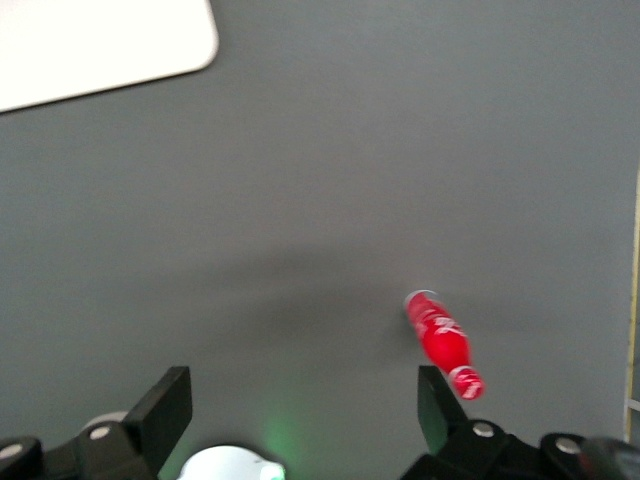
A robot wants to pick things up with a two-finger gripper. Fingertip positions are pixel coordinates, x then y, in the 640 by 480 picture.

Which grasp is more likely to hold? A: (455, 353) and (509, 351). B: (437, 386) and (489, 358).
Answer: B

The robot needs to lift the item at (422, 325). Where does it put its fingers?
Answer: [[434, 368], [488, 368]]

